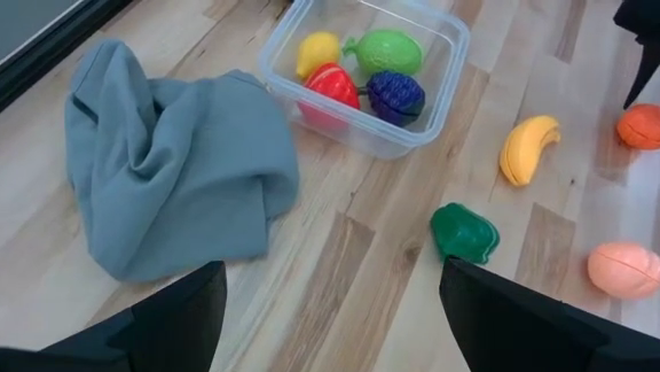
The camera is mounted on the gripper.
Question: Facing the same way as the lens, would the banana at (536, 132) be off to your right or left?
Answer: Right.

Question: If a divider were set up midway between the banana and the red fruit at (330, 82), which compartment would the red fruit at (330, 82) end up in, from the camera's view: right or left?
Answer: Left.

